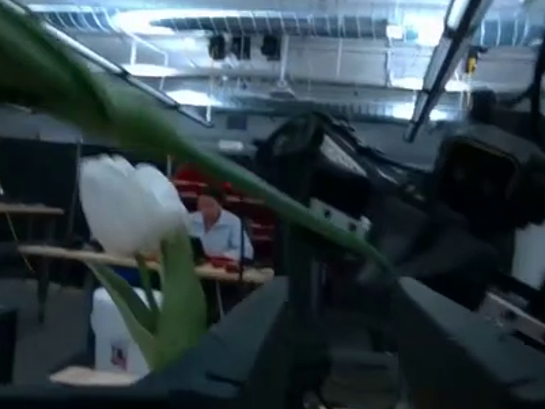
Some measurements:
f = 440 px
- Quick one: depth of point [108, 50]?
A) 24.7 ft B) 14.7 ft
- B
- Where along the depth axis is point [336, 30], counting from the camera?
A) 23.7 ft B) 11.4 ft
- B
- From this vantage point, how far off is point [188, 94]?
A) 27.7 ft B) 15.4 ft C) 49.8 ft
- B
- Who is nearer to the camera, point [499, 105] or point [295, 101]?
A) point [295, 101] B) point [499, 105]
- B
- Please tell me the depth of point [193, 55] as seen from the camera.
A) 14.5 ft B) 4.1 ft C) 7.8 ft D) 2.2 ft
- A
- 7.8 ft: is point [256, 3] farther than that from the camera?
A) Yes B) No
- A
